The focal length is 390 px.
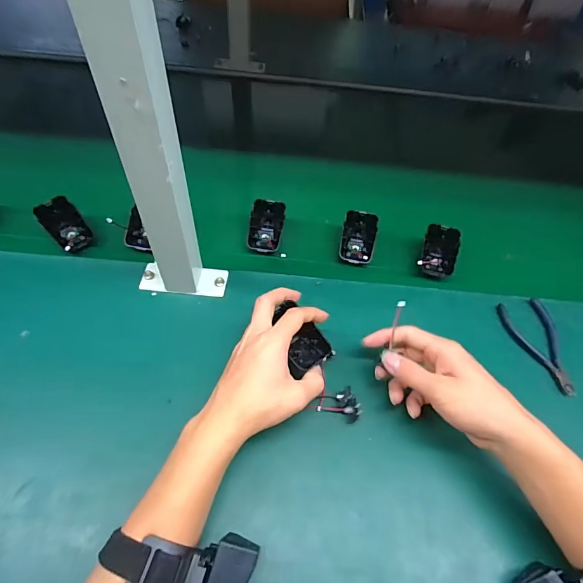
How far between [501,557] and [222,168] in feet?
2.69

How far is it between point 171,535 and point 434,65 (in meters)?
0.95

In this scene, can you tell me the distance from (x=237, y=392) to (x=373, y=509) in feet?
0.53

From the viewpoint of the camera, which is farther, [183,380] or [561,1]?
[561,1]

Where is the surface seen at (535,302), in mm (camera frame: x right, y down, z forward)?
(296, 13, 469)

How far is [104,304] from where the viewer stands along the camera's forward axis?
17.73 inches

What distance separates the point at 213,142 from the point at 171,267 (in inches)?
20.17

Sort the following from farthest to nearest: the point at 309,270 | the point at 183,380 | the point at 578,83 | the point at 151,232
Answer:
the point at 578,83, the point at 309,270, the point at 183,380, the point at 151,232

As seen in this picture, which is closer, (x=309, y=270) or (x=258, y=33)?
(x=309, y=270)

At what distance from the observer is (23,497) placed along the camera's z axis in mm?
332

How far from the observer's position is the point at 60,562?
0.30 metres

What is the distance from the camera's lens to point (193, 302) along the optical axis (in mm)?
451

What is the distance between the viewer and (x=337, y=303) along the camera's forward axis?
1.531 ft

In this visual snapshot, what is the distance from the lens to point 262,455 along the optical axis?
1.164 feet

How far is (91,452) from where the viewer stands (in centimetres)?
35.8

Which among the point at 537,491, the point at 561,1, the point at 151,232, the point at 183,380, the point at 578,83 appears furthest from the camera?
the point at 561,1

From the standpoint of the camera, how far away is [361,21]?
3.917ft

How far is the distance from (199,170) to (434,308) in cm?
60.4

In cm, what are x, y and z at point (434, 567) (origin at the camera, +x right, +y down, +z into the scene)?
(11.8, 22.9, 32.0)

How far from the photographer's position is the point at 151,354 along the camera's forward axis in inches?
16.73

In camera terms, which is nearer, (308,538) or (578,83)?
(308,538)

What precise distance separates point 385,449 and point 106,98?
373mm

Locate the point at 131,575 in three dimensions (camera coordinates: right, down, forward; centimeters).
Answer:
(-10.5, 18.6, 25.3)
